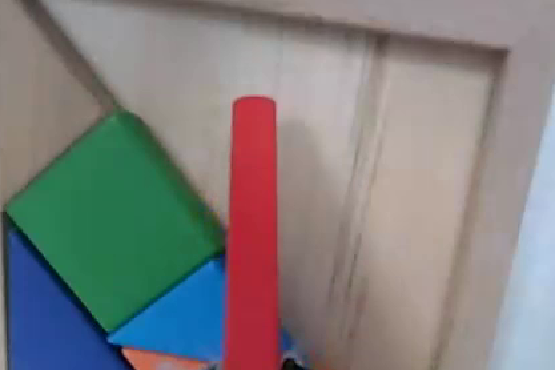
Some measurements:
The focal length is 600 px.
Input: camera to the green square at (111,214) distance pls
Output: The estimated depth of the green square at (111,214) from the camera is 0.132 m.
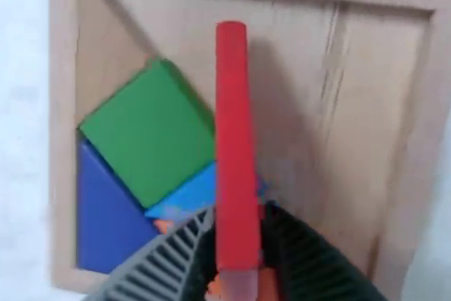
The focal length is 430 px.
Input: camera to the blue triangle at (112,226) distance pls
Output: The estimated depth of the blue triangle at (112,226) from the camera is 0.151 m.
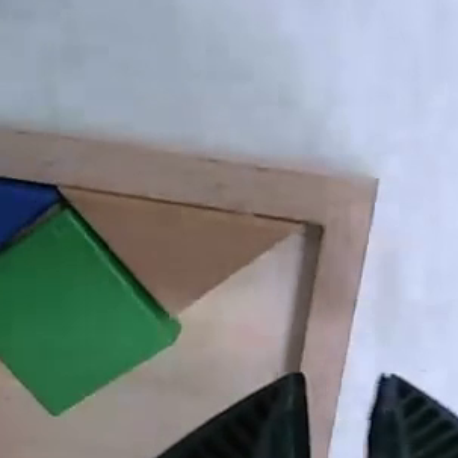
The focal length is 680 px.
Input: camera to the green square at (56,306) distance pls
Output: The estimated depth of the green square at (56,306) from the camera is 0.151 m.
